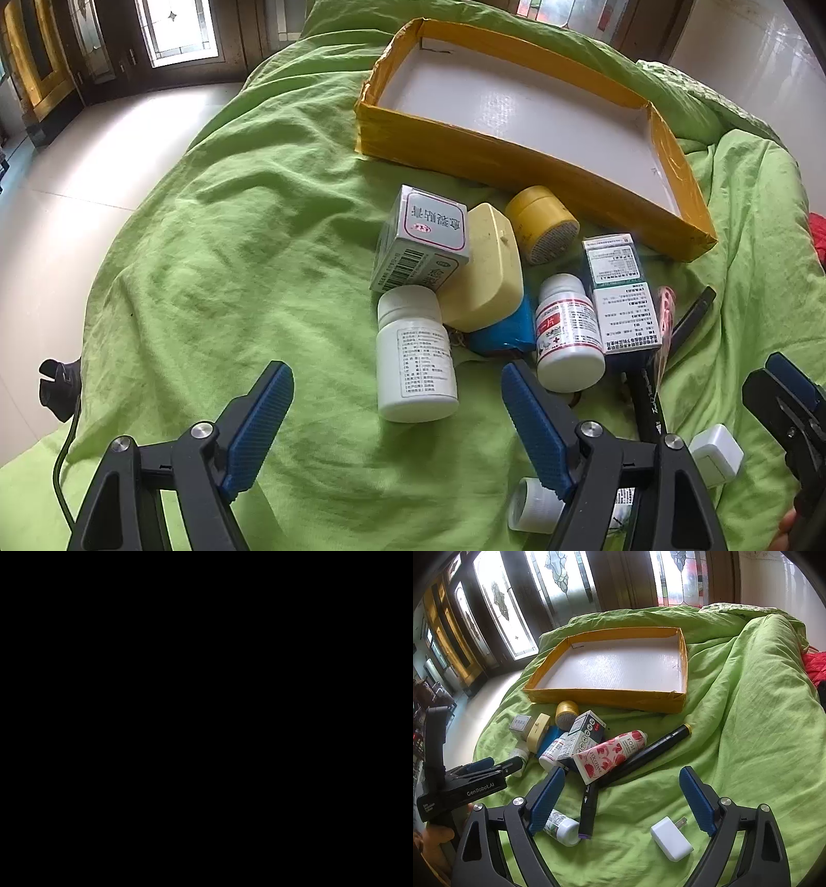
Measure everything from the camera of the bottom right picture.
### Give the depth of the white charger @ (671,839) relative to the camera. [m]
roughly 0.117 m

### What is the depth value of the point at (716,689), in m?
roughly 0.211 m

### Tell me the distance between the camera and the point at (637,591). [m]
roughly 0.767 m

